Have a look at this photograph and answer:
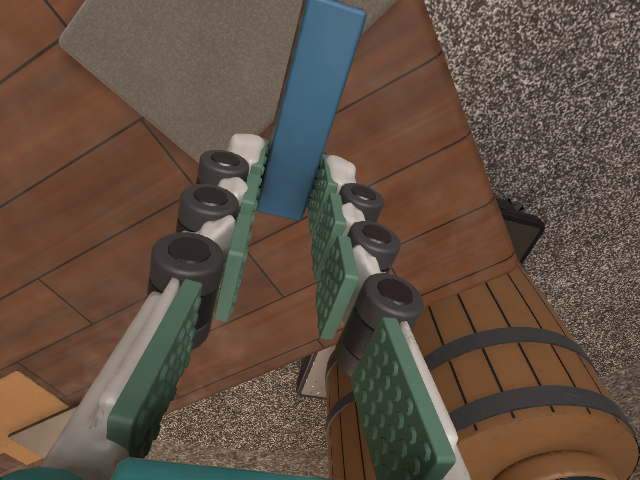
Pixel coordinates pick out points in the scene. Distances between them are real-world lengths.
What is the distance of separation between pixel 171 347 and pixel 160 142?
1.182 feet

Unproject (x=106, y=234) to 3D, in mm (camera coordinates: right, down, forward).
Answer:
(-219, -6, 446)

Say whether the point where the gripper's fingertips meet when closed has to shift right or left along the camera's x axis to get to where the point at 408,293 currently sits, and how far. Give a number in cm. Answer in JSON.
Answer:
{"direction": "right", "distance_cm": 3.1}

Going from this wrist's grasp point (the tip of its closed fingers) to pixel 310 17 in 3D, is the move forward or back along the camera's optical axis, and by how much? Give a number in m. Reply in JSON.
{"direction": "back", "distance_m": 0.021}

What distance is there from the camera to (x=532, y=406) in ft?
2.067

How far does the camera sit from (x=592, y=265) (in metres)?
1.427

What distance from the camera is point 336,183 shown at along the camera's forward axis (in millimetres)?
142

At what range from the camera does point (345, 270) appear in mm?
103

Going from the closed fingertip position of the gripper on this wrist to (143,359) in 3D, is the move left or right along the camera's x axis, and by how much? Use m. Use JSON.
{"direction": "left", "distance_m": 0.016}

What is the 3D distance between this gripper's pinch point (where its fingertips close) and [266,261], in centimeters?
33.0

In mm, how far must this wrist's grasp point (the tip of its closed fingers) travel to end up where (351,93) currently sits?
258

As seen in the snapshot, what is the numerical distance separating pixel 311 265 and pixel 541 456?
502 mm

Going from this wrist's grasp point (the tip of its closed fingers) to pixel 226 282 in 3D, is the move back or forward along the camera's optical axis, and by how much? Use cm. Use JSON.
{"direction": "back", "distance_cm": 4.8}

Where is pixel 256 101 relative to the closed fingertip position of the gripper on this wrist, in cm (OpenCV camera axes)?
(-4.2, -10.2, 21.6)

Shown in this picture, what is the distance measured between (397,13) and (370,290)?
316mm

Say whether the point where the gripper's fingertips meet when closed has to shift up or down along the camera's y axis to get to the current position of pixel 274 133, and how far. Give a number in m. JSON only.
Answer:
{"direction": "up", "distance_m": 0.022}

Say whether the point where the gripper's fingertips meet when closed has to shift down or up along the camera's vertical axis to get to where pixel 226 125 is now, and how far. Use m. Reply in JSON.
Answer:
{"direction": "up", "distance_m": 0.084}

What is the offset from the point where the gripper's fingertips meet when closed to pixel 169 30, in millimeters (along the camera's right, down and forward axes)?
(-104, -145, 184)

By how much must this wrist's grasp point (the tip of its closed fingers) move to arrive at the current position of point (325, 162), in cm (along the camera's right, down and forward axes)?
(1.3, -1.3, 0.6)

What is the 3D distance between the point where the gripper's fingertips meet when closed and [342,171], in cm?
2.1
